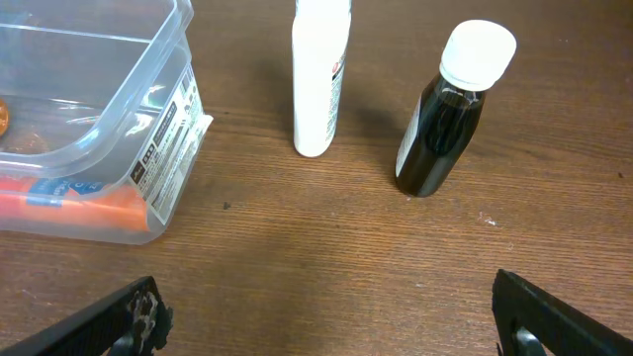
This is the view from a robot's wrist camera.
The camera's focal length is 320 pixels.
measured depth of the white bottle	7.2 inches
